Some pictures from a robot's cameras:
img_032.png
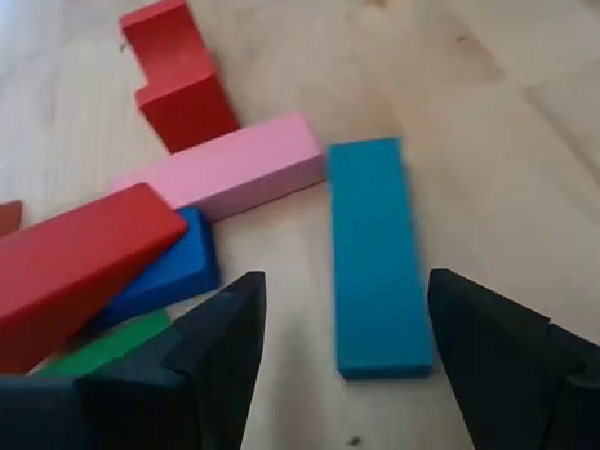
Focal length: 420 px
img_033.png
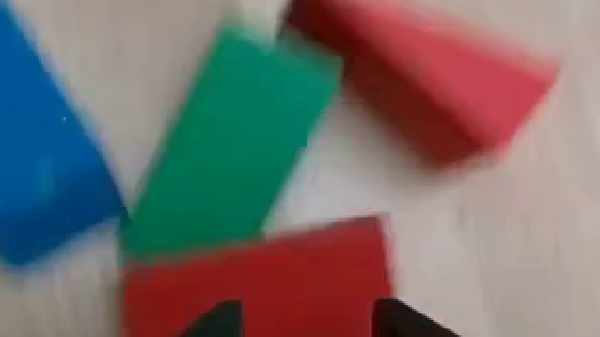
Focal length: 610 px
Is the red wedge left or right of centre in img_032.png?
left
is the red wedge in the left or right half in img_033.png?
right
